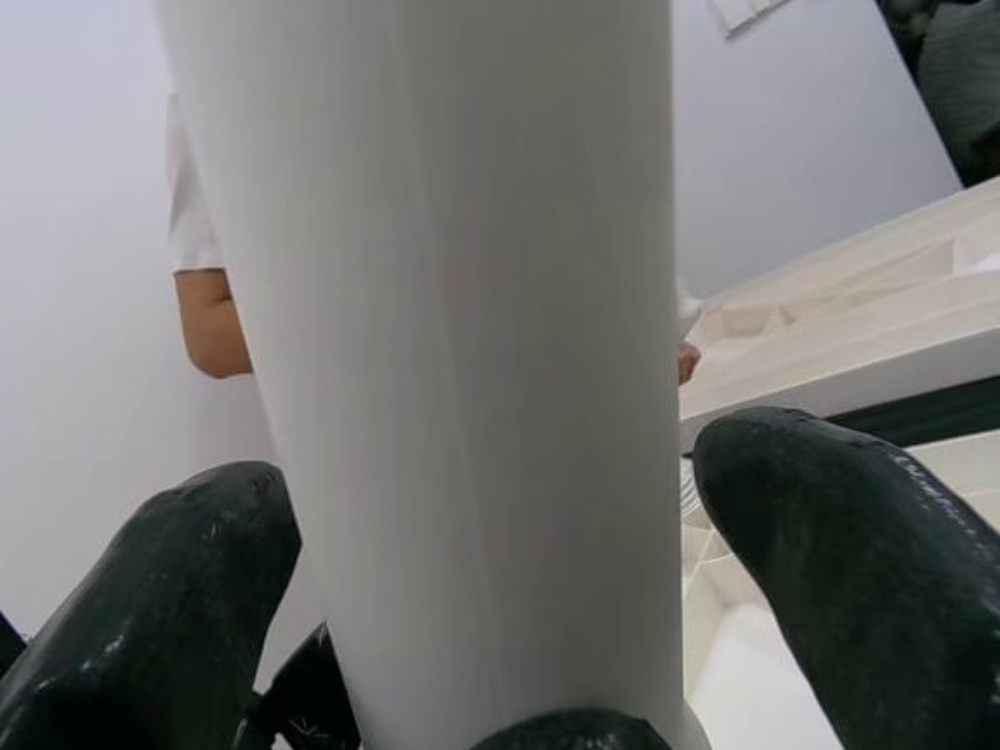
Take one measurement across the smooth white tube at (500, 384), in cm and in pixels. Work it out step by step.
Actual size: about 4.1 cm
Edges: (262, 390), (673, 380)
Size in pixels = sqrt((673 - 262)^2 + (390 - 380)^2) = 411 px
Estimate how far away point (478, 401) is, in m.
0.061
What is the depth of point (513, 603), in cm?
6.6
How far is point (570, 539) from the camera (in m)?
0.066
